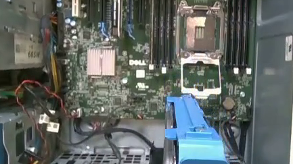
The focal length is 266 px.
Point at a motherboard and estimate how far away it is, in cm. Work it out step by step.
Pixel: (159, 34)
Opposite edges: (59, 19), (254, 21)
Size in the image = sqrt((254 - 59)^2 + (21 - 19)^2) = 195 px
Real size: about 31.3 cm
Depth = focal length * real size / size in the image = 266 * 31.3 / 195 = 42.7 cm
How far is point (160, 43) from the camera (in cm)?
43.0
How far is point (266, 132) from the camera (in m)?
0.381
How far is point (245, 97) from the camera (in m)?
0.443
